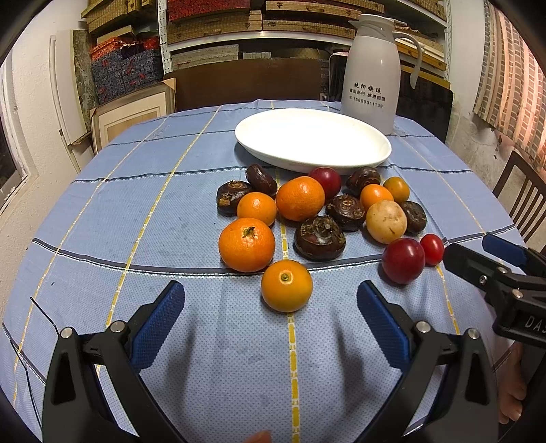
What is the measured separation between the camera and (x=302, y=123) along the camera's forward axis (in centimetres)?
39.5

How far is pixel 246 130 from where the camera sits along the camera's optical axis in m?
0.335

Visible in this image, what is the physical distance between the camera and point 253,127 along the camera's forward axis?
1.155ft

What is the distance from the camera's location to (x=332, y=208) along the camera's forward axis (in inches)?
7.96

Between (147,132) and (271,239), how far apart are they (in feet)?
1.650

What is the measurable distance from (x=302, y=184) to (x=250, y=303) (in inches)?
4.41

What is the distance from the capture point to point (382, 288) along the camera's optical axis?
156 millimetres

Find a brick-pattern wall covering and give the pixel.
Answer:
[512, 78]

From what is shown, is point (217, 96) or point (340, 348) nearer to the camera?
point (340, 348)

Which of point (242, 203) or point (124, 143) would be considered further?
point (124, 143)

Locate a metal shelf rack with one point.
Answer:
(221, 40)

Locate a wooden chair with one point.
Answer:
(522, 197)

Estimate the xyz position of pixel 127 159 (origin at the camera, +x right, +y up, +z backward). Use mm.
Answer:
(-291, 132, -343)

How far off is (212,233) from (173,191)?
0.344 feet

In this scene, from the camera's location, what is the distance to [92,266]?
0.556ft

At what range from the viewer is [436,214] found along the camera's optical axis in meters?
0.218

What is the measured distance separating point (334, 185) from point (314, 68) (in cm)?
111.8

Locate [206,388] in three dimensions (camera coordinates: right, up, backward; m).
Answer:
(-0.042, -0.110, -0.104)

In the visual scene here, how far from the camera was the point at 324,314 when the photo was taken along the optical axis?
144 mm

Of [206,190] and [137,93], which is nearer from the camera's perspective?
[206,190]
